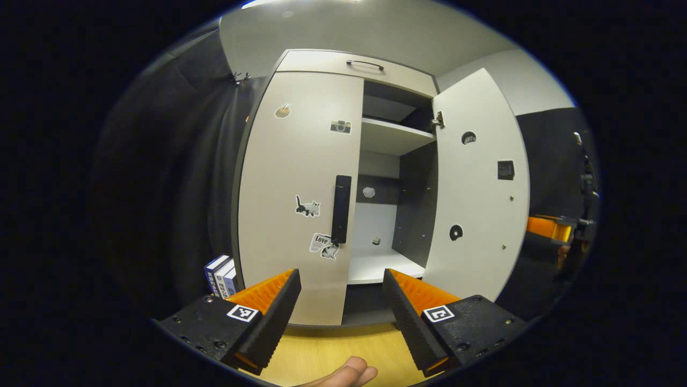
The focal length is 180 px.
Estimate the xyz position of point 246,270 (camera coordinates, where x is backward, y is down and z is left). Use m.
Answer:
(-0.307, 0.187, 0.216)

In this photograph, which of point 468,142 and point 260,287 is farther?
point 468,142

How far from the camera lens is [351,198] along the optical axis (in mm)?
335

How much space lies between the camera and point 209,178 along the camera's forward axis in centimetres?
64.2

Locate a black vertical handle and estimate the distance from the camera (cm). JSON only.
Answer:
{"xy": [341, 208], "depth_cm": 31.4}

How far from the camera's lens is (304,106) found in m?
0.33

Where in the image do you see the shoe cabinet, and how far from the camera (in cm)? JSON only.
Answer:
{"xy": [343, 67], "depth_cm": 35.0}

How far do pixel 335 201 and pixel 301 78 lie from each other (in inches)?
14.32

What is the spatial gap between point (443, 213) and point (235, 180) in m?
0.48

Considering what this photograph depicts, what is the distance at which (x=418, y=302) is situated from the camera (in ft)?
0.27

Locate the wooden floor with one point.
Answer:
[333, 349]

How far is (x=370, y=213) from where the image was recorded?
0.67 metres

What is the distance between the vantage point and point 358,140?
352 millimetres

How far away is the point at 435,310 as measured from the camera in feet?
0.21

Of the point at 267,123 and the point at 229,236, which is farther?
the point at 229,236

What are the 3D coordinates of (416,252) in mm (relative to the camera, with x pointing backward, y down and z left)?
(-481, 201, -232)

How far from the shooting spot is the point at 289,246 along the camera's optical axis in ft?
1.07

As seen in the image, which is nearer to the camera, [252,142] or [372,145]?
[252,142]

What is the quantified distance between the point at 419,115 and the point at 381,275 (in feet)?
1.90

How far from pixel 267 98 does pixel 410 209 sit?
57.5 cm
